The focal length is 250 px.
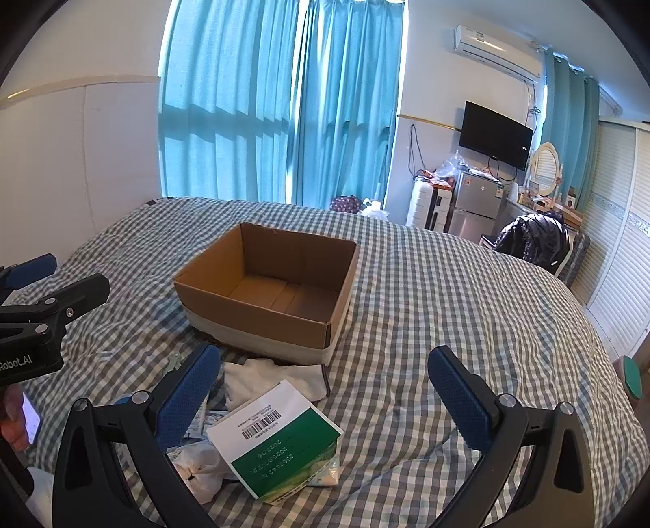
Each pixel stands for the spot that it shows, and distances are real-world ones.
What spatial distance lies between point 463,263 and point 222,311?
542 mm

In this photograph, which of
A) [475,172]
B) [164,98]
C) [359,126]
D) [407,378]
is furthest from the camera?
[359,126]

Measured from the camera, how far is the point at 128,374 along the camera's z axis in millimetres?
257

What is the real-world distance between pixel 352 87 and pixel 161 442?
249.8 centimetres

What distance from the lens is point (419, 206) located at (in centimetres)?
175.2

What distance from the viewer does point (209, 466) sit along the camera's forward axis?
0.183 meters

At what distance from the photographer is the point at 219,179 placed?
1.242 m

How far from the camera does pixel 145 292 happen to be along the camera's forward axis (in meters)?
0.386

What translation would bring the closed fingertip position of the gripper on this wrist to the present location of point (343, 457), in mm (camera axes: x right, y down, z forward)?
(21, 173, 100)

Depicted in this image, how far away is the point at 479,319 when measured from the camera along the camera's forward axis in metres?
0.402

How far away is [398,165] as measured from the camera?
6.601ft

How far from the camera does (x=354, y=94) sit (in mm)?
1849

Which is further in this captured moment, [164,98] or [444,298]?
[164,98]

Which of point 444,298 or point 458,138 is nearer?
point 444,298

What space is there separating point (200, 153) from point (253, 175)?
525mm

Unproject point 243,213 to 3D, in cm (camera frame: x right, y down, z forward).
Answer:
(-24.0, -17.6, 70.3)

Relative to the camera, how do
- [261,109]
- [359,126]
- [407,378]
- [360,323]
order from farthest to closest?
[359,126] > [261,109] > [360,323] > [407,378]

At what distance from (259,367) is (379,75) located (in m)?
2.393

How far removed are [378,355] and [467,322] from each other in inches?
7.48

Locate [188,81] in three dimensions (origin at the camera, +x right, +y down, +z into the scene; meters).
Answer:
(-0.613, -0.865, 0.751)

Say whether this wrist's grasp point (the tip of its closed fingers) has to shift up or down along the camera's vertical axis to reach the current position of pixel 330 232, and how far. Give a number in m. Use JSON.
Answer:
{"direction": "up", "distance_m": 0.138}

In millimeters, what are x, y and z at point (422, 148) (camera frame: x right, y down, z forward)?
(846, -1084, 1871)

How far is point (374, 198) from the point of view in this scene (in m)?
2.253

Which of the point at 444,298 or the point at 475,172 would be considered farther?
the point at 475,172

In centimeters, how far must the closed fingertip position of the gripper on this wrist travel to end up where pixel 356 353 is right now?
25.1

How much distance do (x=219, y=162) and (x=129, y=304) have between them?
109.5 cm

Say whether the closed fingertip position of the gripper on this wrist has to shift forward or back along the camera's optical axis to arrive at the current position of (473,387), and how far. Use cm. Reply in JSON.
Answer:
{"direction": "back", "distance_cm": 5.9}
